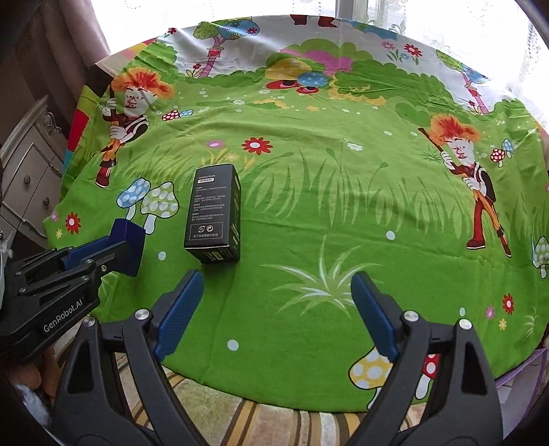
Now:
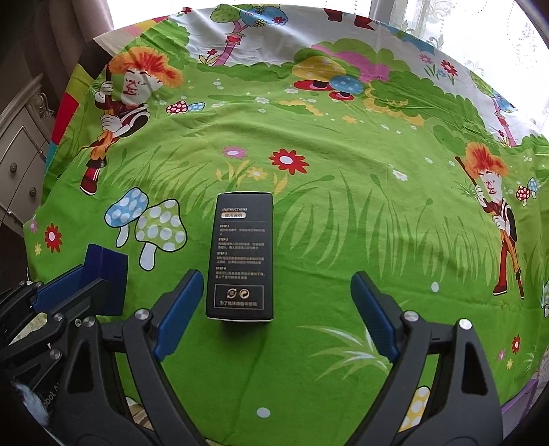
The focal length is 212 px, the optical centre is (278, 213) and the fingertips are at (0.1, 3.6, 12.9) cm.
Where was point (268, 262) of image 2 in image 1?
[227, 207]
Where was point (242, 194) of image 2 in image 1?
[213, 166]
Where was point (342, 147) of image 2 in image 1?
[302, 130]
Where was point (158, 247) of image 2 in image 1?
[157, 216]
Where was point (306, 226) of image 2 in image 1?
[267, 189]
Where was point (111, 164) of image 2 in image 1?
[120, 163]
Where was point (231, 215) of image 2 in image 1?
[204, 180]
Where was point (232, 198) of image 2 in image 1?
[205, 170]
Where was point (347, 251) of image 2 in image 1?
[301, 206]
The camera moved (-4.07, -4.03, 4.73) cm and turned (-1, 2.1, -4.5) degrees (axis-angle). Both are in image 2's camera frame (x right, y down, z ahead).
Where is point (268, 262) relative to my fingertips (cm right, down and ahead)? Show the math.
Same point in image 1: (227, 207)
Lens distortion: small
Without the rotation = (227, 207) rotated by (1, -2.1, 4.5) degrees = (219, 199)
Parallax in y = 199 − 262 = -63 px
Pixels from centre = 199 − 213 = -14 px
Depth = (focal length × move down − pixels from centre × move ahead) / parallax = (212 × (-4.03) − (-14) × 4.73) / (-63) = (-854.36 − (-66.22)) / (-63) = -788.14 / (-63) = 12.5 cm
Right of the camera = (x − centre x) × depth / focal length = (268 − 278) × 12.5 / 212 = -0.6 cm
Down from the camera = (y − centre y) × depth / focal length = (262 − 213) × 12.5 / 212 = 2.9 cm
Offset = (right, down, depth) − fingertips = (-0.6, 2.9, 12.5) − (0.1, 3.6, 12.9) = (-0.7, -0.7, -0.4) cm
Between the fingers? yes
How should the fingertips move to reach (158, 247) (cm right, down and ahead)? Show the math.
Same point in image 1: (157, 216)
Lens distortion: too large to triangulate
Estimated depth ≈ 15.9 cm
Right of the camera ≈ -10.3 cm
Down from the camera ≈ 3.0 cm
Offset = (right, down, depth) − fingertips = (-10.3, 3.0, 15.9) − (0.1, 3.6, 12.9) = (-10.4, -0.6, 3.0) cm
Between the fingers? no
